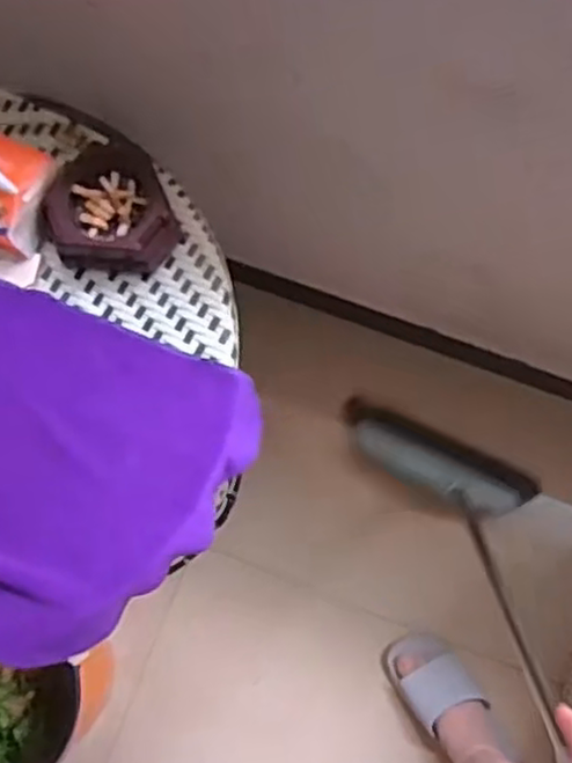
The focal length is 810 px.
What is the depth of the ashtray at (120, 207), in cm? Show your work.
Edge pixels: (42, 219), (177, 219)
Actual span ≈ 13.1 cm
Span in pixels = 177 − 42 = 135 px
Distance = focal length × actual span ÷ span in pixels = 810 × 13.1 ÷ 135 = 78.6 cm
